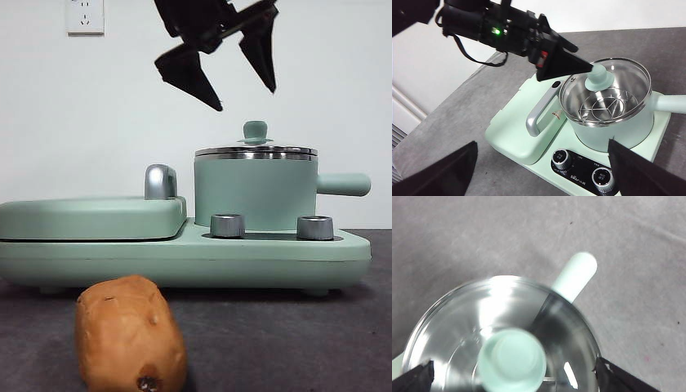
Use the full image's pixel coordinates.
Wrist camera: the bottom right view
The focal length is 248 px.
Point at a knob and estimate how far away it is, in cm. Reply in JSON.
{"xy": [512, 364], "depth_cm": 15.6}
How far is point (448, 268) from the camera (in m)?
0.379
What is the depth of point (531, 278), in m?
0.392
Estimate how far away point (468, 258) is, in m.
0.391
